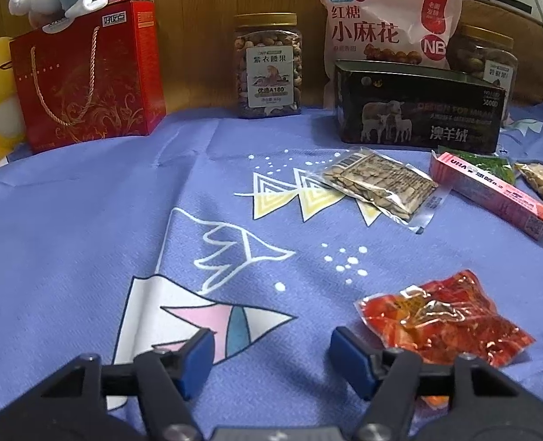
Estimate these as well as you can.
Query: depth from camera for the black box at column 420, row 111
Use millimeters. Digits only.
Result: 327
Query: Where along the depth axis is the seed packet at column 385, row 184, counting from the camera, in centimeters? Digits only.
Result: 25.7
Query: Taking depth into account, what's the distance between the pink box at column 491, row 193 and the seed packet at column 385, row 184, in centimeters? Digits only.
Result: 9.7
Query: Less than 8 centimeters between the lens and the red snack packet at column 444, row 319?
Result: No
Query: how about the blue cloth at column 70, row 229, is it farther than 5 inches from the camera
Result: Yes
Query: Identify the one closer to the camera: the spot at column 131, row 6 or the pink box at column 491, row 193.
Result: pink box at column 491, row 193
